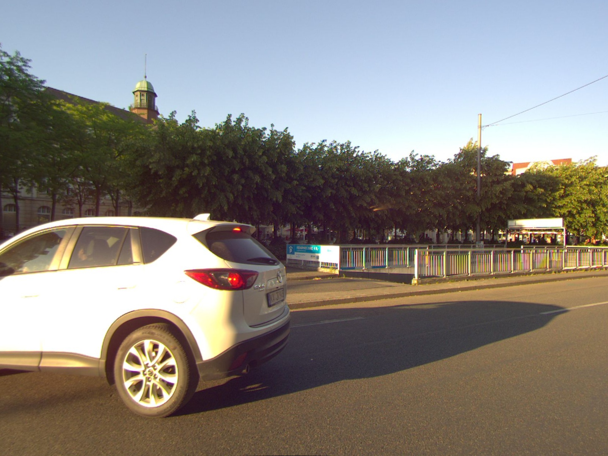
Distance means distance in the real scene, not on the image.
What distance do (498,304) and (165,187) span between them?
13.7 metres

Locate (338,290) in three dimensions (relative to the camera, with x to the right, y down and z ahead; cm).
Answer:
(93, 162, 1021)

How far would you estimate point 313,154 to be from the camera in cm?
2386

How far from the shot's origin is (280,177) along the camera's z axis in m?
22.2

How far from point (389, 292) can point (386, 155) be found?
1822cm

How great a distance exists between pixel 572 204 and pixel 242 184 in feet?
94.0

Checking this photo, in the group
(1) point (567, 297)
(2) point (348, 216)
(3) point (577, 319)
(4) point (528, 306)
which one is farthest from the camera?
(2) point (348, 216)

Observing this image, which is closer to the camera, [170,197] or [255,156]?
[170,197]

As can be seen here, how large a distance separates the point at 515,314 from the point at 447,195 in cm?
2276

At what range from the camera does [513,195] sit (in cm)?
3066

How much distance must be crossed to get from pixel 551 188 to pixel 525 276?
72.3ft

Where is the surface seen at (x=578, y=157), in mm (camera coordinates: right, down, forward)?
(24734, -6130, 34711)

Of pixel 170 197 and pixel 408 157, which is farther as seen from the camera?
pixel 408 157

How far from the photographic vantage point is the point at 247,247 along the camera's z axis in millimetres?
3486

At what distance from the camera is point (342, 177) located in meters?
24.9

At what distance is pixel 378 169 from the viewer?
88.9 feet

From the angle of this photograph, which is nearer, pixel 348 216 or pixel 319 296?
pixel 319 296

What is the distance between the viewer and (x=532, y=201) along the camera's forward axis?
30642mm

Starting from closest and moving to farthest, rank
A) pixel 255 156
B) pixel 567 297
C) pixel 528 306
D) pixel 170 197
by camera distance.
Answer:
1. pixel 528 306
2. pixel 567 297
3. pixel 170 197
4. pixel 255 156

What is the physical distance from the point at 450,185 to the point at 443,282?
19.3 meters

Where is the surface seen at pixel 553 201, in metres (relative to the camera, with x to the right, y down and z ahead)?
(20.27, -2.09, 31.20)

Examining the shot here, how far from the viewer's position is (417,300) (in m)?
9.31

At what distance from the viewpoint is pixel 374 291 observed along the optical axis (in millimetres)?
10193
